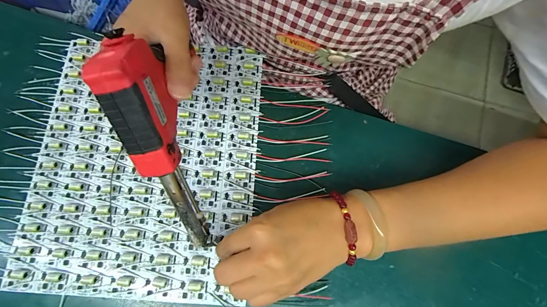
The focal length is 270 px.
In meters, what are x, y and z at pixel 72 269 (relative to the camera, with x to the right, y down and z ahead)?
(-0.203, 0.116, 0.259)

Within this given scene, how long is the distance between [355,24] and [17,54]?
40.9 centimetres

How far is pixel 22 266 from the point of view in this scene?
0.846ft

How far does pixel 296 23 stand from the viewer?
0.726ft

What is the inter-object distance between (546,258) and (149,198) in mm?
416

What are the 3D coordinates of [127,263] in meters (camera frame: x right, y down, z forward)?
(-0.147, 0.111, 0.262)

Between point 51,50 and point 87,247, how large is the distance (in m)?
0.249

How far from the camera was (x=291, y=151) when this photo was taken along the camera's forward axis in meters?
0.304

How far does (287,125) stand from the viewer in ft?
1.018

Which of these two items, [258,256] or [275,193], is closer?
[258,256]

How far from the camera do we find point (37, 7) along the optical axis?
1093mm

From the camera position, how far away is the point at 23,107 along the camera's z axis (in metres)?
0.307

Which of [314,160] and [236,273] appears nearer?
[236,273]

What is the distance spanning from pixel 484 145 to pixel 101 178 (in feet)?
4.282

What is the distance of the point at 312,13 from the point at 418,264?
260 mm

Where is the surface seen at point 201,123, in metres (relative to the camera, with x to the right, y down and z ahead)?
(-0.084, -0.034, 0.307)

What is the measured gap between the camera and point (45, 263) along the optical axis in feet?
0.853

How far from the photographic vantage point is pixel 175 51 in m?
0.202

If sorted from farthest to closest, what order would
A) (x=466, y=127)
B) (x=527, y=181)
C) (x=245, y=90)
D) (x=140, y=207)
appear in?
(x=466, y=127) > (x=245, y=90) > (x=140, y=207) > (x=527, y=181)

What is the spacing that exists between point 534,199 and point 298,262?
190 millimetres

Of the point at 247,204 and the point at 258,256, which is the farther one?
the point at 247,204

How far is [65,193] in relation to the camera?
0.280 meters

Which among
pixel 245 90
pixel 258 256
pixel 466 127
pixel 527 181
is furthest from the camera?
pixel 466 127
